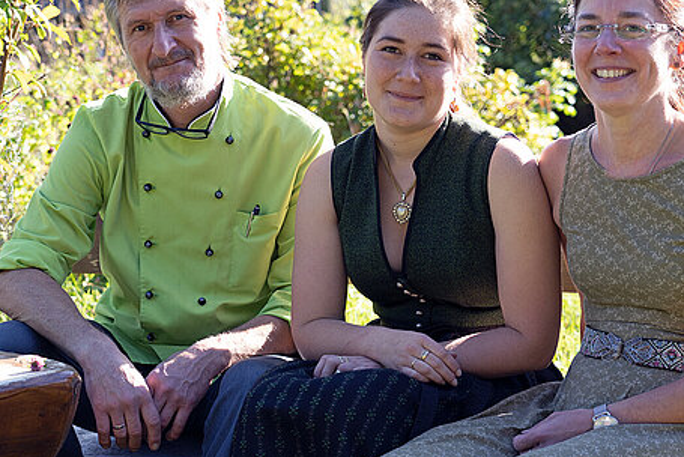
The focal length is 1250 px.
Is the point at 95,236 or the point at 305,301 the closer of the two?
the point at 305,301

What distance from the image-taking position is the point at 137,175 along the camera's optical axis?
3207 mm

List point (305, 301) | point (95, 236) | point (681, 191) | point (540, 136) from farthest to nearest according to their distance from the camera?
point (540, 136)
point (95, 236)
point (305, 301)
point (681, 191)

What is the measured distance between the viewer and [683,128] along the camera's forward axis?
2.47 m

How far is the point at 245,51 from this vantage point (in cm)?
660

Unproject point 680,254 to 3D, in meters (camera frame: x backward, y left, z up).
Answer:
(-2.40, -0.64, -0.05)

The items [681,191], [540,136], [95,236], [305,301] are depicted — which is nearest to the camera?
[681,191]

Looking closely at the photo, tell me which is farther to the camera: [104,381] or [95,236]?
[95,236]

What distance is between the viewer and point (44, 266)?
3.05 m

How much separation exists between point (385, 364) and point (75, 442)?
73 centimetres

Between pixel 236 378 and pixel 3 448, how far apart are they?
56 cm

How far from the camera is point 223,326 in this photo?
10.3ft

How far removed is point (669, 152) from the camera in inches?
96.9

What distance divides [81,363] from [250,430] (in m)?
0.58

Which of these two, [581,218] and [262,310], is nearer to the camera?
[581,218]

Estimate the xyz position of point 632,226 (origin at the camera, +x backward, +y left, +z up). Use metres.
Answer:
(-2.48, -0.56, 0.00)

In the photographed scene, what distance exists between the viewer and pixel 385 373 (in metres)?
2.52

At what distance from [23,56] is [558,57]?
4.85 m

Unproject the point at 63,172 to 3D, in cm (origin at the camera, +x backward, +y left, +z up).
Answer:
(-317, 71, 14)

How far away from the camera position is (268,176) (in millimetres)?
3185

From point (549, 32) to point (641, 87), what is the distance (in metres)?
5.69

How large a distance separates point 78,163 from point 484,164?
1.07 m

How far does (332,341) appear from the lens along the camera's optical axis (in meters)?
2.74
